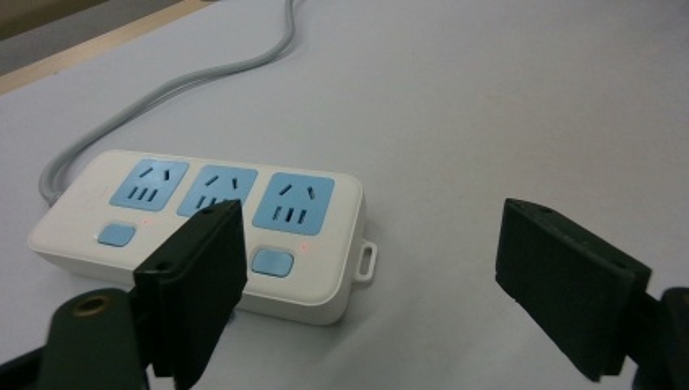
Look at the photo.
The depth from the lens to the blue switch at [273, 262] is 15.7 cm.
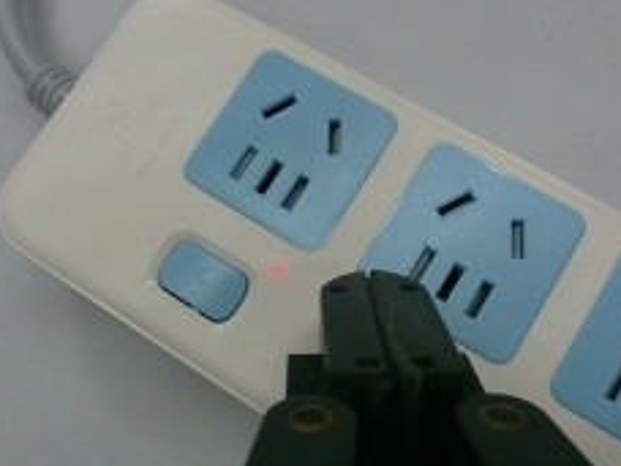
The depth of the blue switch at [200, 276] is 11.9 cm.
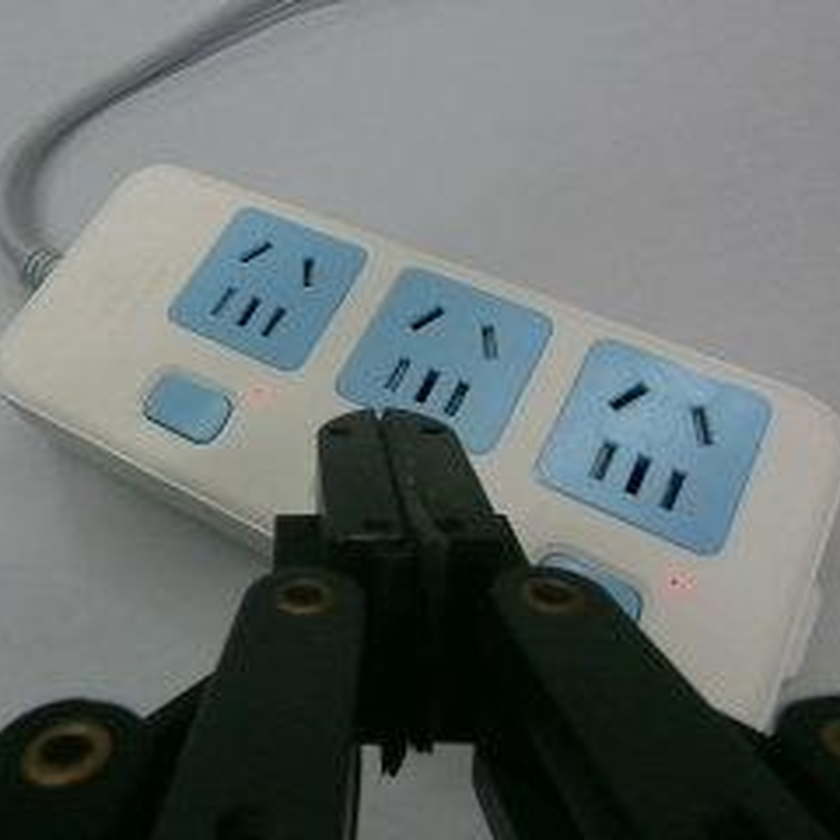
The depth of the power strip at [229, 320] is 16.3 cm.
